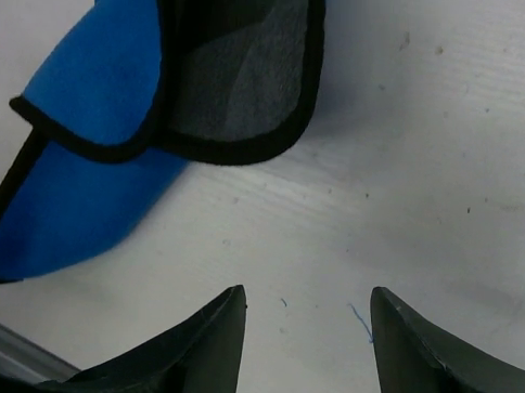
What's the lateral misalignment of the blue cloth @ <77, 206> relative to the jaws in mm? Number only. Use signs: + is left. 132
Would the gripper still be short of the blue cloth @ <77, 206> after advancing 200 mm in the direction it points? no
